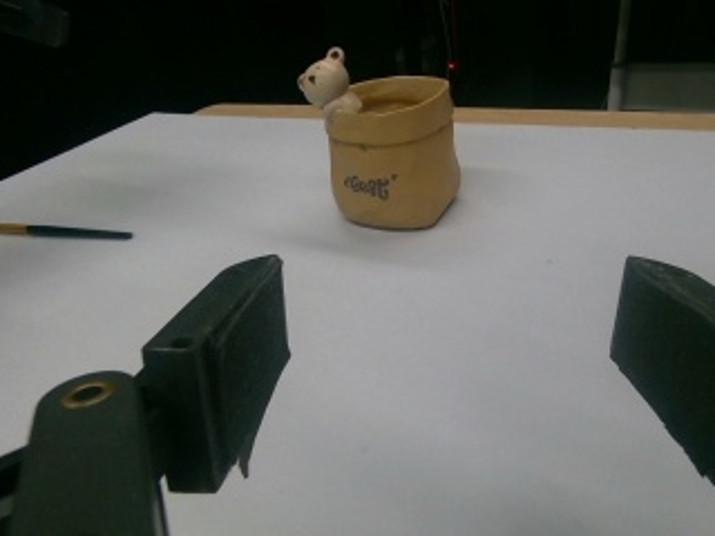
Query: The pot less wide than 0.14 m? (Y/N)
Result: Y
Query: What's farther from the viewpoint: the pot or the brush?
Result: The brush, I'd say.
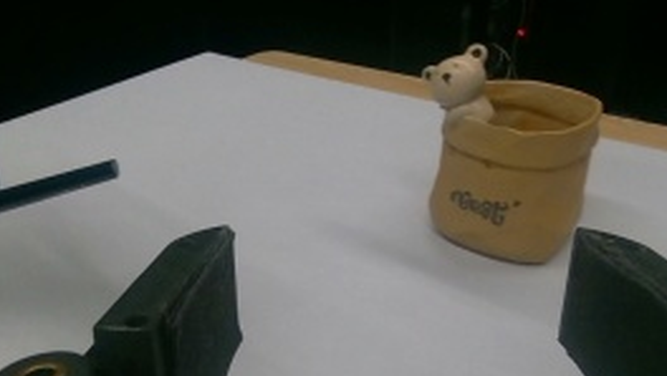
Query: The tan pouch-shaped pot less wide than 0.09 m? (Y/N)
Result: Y
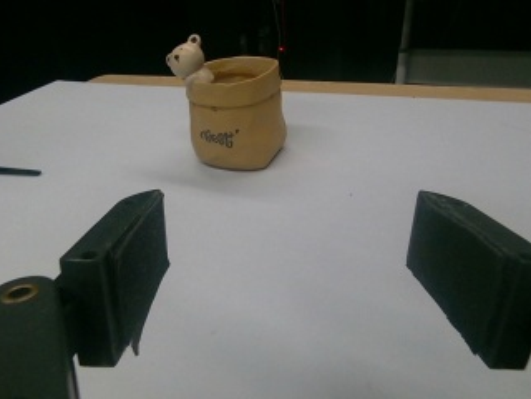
Query: The cup less wide than 0.1 m? (Y/N)
Result: Y
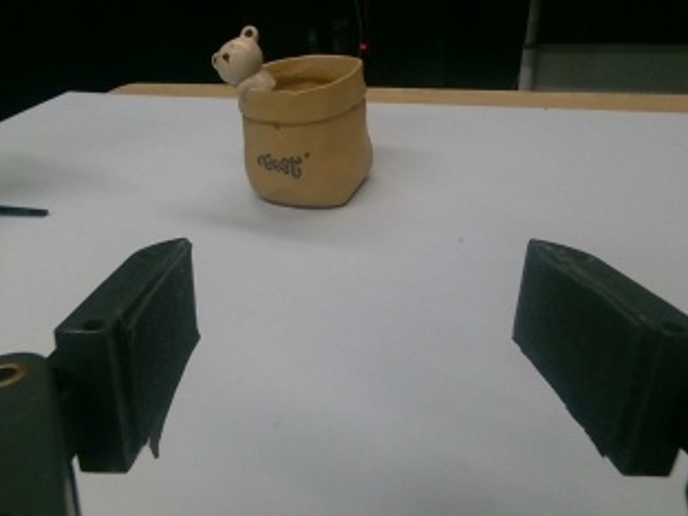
Query: The tan sack-shaped pot less wide than 0.19 m? (Y/N)
Result: Y
